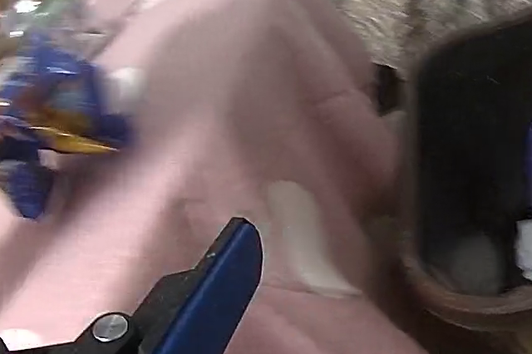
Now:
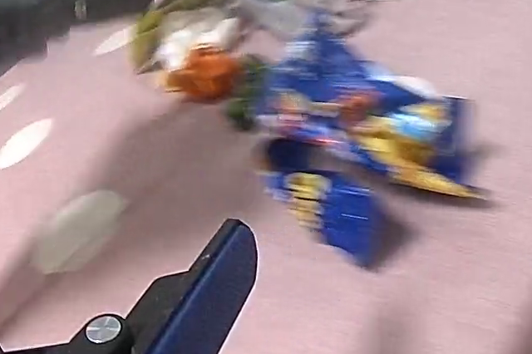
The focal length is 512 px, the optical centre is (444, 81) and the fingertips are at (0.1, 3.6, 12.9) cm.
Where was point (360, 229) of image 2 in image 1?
[32, 197]
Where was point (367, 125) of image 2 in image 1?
[38, 109]
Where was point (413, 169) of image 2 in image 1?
[68, 138]
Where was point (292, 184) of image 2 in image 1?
out of view
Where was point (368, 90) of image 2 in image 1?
[42, 80]
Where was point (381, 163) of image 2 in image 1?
[43, 137]
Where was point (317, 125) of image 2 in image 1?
[8, 120]
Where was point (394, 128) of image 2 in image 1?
[56, 106]
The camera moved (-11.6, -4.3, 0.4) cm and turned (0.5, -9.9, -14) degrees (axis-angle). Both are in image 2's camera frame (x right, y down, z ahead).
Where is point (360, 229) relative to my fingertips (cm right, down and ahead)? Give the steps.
Same point in image 1: (32, 197)
Lens distortion: too large to triangulate
Estimated depth ≈ 17.8 cm
Right of the camera ≈ -3.0 cm
Down from the camera ≈ 5.4 cm
Offset = (right, down, depth) - fingertips = (-3.0, 5.4, 17.8) - (0.1, 3.6, 12.9) = (-3.1, 1.8, 4.9) cm
Between the fingers? no
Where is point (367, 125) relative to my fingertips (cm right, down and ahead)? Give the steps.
Same point in image 1: (38, 109)
Lens distortion: too large to triangulate
Estimated depth ≈ 19.9 cm
Right of the camera = (x - centre x) * depth / focal length = (367 - 444) * 19.9 / 512 = -3.0 cm
Down from the camera = (y - centre y) * depth / focal length = (125 - 81) * 19.9 / 512 = 1.7 cm
Offset = (right, down, depth) - fingertips = (-3.0, 1.7, 19.9) - (0.1, 3.6, 12.9) = (-3.1, -1.9, 7.0) cm
Between the fingers? no
